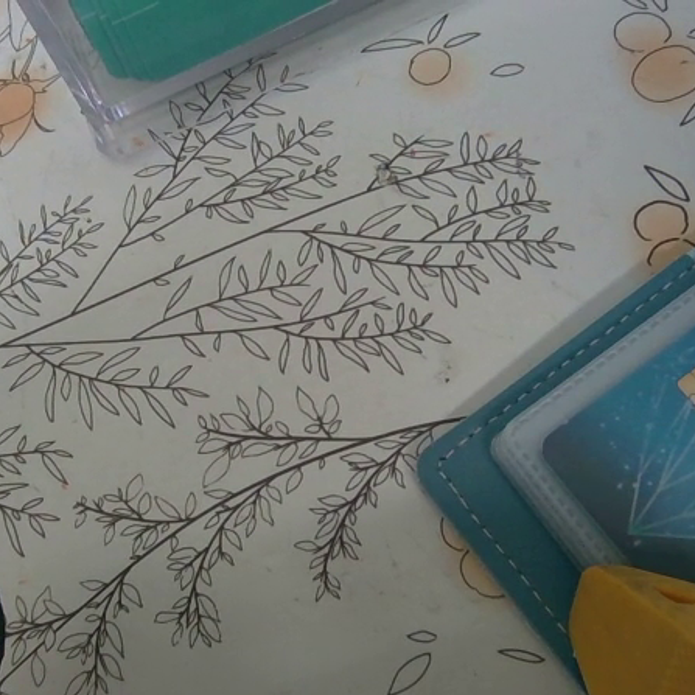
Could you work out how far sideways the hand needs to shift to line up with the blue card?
I'd say 5.8cm to the right.
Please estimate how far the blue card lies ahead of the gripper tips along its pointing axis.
Approximately 0.8cm.
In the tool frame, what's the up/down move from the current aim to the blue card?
Roughly 2.1cm up.
